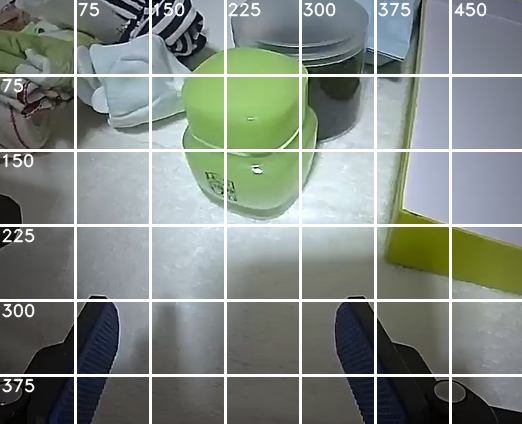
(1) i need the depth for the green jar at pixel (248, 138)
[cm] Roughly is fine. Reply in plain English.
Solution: Somewhere near 16 centimetres.
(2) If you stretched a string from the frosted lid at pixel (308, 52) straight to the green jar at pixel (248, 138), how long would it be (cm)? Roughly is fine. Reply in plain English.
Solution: That's roughly 6 centimetres.
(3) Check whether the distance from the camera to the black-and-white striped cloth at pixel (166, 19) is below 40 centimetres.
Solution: Yes
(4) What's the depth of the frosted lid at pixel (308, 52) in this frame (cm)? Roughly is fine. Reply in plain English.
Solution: Estimated at 19 centimetres.
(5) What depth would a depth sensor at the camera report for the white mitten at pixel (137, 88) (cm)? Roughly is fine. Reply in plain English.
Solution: About 21 centimetres.
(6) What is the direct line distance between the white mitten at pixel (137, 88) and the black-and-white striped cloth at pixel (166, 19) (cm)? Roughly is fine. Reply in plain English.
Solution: I get 5 centimetres.
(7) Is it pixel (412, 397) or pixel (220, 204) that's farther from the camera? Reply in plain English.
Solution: Pixel (220, 204) is deeper.
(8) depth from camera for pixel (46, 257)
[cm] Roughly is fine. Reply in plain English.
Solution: I'd say 19 centimetres.
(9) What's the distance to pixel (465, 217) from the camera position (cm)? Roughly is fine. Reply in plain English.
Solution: 19 centimetres, roughly.
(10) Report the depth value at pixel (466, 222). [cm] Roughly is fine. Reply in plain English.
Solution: 19 centimetres, roughly.
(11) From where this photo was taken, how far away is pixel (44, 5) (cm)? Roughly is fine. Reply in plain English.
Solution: It's 22 centimetres away.
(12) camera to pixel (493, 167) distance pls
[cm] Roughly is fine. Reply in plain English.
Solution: Around 21 centimetres.
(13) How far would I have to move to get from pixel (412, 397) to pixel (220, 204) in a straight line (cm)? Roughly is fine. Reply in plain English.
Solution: It's about 14 centimetres.
